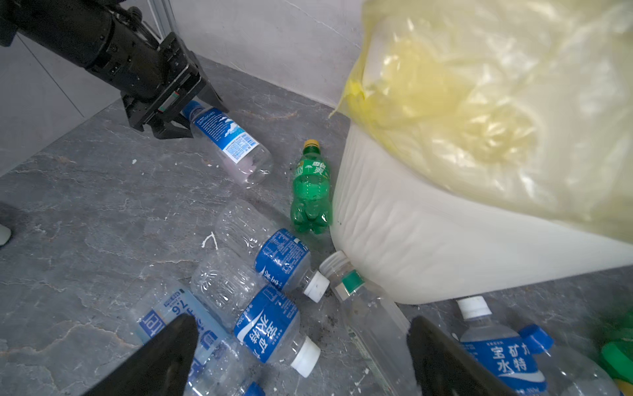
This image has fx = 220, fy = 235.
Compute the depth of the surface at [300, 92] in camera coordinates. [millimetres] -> 542
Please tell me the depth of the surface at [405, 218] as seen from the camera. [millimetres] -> 171
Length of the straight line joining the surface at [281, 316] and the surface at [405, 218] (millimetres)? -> 157
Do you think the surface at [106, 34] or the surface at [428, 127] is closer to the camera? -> surface at [428, 127]
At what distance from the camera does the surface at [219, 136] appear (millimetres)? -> 298
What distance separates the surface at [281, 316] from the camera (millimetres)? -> 234
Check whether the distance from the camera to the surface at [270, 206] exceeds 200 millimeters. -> Yes
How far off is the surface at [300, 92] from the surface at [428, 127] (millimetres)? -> 502
